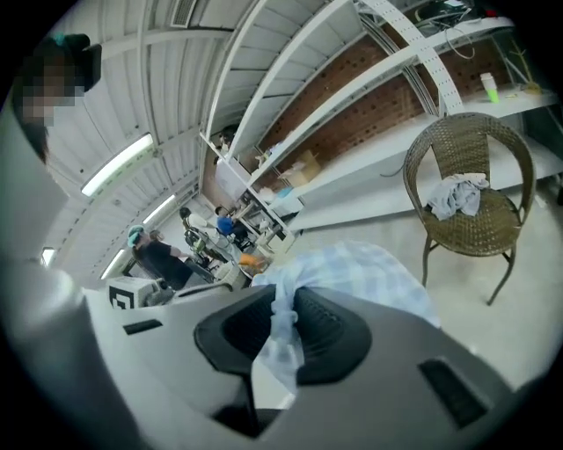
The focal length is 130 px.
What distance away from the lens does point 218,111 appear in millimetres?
1098

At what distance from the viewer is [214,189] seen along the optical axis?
4.146 meters

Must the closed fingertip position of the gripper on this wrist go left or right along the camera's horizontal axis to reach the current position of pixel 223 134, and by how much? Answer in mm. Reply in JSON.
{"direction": "left", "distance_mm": 701}

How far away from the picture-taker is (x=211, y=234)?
2.034 m

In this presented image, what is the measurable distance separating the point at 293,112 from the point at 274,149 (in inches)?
25.69

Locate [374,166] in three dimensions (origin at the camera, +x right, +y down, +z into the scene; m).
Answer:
(0.966, -0.614, 1.232)

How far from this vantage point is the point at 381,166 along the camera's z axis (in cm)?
117.7

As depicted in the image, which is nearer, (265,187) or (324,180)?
(324,180)

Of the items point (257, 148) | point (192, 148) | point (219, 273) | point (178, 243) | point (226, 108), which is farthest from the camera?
point (178, 243)

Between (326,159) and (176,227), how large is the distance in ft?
18.568

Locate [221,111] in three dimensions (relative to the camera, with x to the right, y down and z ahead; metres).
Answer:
(-0.717, -1.240, 1.129)

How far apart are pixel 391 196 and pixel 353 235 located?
1.623 feet

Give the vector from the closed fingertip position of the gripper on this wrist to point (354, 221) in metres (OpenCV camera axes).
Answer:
(0.750, -0.070, 1.227)

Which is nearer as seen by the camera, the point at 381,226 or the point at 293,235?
the point at 381,226

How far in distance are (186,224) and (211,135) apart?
4.880ft

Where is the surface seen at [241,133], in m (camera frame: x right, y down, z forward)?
(-0.426, -0.862, 1.100)

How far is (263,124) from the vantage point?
1.341 m

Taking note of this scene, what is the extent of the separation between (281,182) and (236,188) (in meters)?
0.872

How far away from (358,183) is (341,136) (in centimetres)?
58.5

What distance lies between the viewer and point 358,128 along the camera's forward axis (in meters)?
1.070

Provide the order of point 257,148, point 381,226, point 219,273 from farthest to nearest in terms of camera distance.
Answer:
point 257,148 → point 219,273 → point 381,226

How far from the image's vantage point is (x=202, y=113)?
1943 millimetres

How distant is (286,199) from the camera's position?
1.477 metres

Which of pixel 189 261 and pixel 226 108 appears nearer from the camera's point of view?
pixel 226 108

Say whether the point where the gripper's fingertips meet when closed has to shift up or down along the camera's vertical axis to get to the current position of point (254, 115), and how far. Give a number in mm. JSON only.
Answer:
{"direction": "up", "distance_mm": 1011}

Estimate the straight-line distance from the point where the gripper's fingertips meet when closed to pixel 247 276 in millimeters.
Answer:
1834

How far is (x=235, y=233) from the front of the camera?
108.06 inches
